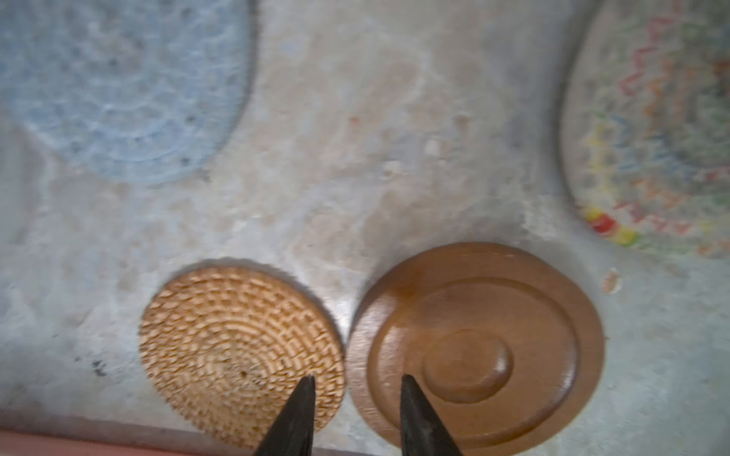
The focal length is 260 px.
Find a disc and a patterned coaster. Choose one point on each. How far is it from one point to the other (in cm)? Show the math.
Disc: pixel (475, 319), depth: about 10.8 cm
Patterned coaster: pixel (234, 336), depth: about 12.5 cm
Offset in the image plane: about 11.0 cm
Depth offset = 12.5 - 10.8 = 1.7 cm
Straight-line distance = sqrt(offset in the image plane^2 + depth offset^2) = sqrt(11.0^2 + 1.7^2) = 11.1 cm
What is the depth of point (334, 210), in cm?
10.6
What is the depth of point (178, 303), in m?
0.122
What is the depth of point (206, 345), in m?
0.129
